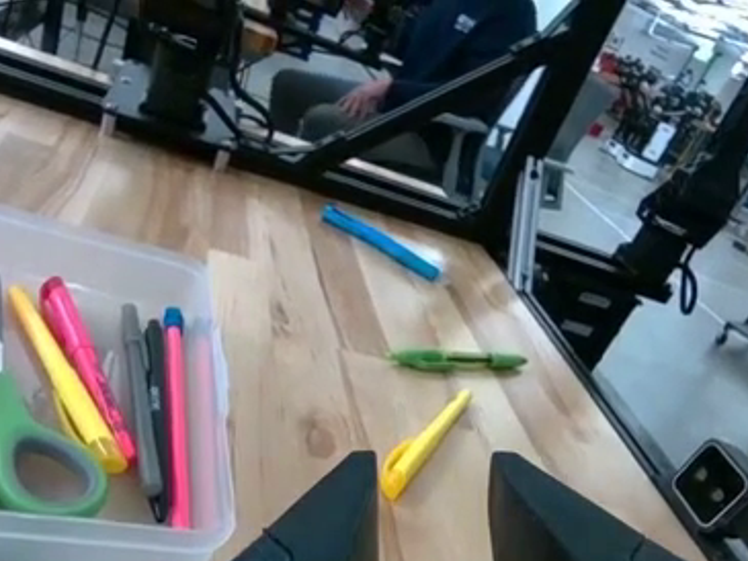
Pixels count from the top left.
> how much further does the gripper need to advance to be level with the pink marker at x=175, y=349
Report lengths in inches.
9.7 in
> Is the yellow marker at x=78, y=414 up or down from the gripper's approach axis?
Down
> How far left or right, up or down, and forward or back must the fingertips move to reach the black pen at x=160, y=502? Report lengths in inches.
Left by 4.0 in, down by 3.5 in, forward by 5.6 in
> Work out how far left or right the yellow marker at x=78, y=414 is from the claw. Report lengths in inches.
Left by 5.6 in
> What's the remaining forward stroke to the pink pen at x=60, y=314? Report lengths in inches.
9.1 in
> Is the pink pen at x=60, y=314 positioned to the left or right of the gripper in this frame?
Left
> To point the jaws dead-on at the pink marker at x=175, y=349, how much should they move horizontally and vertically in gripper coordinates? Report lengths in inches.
Left by 4.8 in, down by 2.2 in
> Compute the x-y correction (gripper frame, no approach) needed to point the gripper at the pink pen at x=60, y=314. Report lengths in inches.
Left by 6.9 in, down by 1.3 in
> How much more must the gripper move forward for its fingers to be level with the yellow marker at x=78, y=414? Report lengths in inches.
6.6 in
